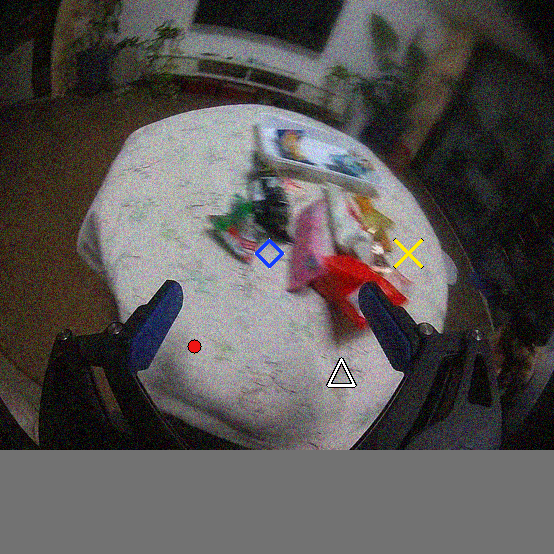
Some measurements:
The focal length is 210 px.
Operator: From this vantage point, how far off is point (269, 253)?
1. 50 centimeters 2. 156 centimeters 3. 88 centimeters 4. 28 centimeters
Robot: 4.
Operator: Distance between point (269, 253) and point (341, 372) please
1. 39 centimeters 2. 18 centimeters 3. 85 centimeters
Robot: 2.
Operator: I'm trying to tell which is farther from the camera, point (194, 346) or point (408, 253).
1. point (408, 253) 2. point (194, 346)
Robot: 1.
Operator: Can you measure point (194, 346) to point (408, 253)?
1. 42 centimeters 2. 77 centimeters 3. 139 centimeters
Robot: 1.
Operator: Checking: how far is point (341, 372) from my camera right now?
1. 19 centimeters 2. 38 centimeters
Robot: 1.
